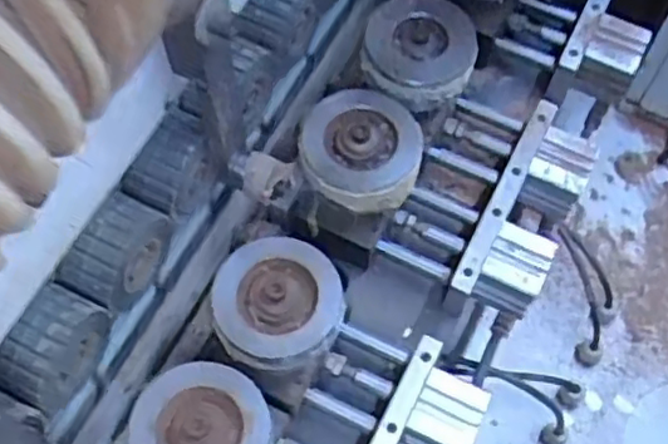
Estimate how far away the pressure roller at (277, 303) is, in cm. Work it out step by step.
Edge pixels: (210, 304), (345, 304)
Physical size ≈ 7.7 cm
Size in the image = 345 - 210 = 135 px
Focal length ≈ 800 px
Depth = focal length * physical size / size in the image = 800 * 7.7 / 135 = 45.6 cm
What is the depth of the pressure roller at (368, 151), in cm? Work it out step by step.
Edge pixels: (297, 147), (424, 147)
Physical size ≈ 8.0 cm
Size in the image = 424 - 297 = 127 px
Depth = focal length * physical size / size in the image = 800 * 8.0 / 127 = 50.4 cm
